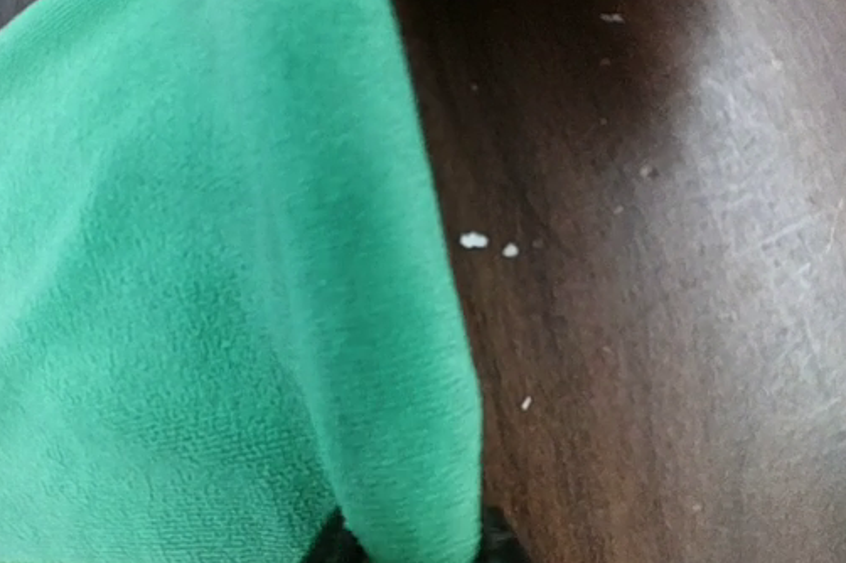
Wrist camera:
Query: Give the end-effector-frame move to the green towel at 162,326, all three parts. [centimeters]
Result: 5.1 centimetres to the left / 2.7 centimetres up / 2.6 centimetres forward.
